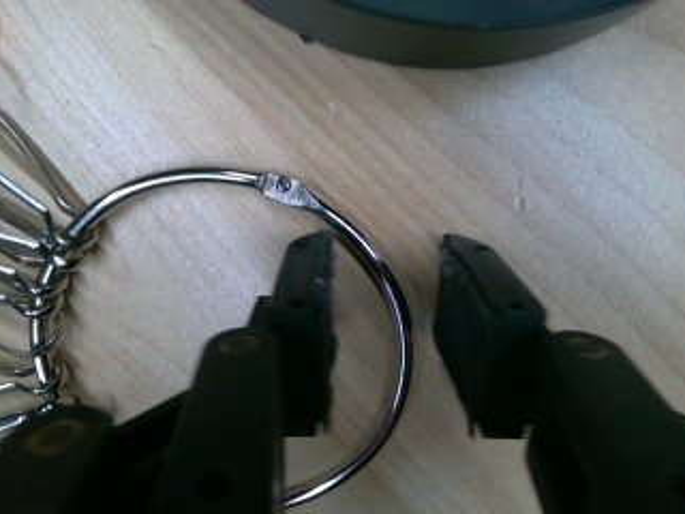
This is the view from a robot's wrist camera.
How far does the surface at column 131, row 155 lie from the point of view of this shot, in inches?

about 4.3 inches

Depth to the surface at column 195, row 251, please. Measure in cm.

about 11.4 centimetres

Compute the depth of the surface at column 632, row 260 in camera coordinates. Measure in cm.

about 11.4 centimetres

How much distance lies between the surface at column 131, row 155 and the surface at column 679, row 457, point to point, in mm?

about 115 millimetres

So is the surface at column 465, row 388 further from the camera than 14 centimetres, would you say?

no

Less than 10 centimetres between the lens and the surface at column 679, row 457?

yes

